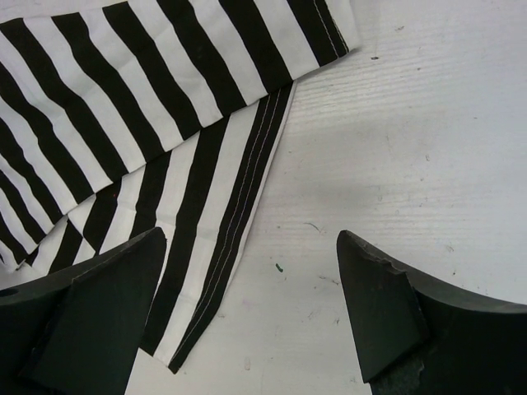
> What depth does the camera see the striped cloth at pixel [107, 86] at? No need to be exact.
10 inches.
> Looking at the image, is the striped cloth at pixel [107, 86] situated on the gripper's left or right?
Left.
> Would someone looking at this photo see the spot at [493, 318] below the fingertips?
Yes.
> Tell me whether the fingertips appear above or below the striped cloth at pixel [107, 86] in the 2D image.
Below.
